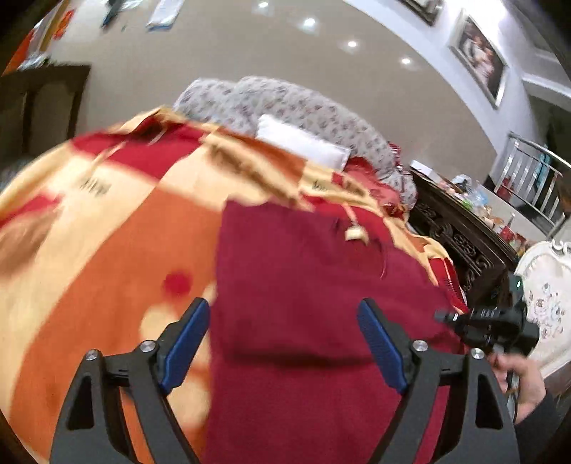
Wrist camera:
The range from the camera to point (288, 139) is 80.2 centimetres.
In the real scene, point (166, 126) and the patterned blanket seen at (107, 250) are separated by 37.5 centimetres, point to point.
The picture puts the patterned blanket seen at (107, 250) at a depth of 15.9 centimetres.
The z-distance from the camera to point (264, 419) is 11.6 centimetres.
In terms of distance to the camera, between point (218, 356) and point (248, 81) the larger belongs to point (248, 81).
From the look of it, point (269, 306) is 19.9 centimetres from the camera.
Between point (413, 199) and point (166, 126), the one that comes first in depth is point (166, 126).
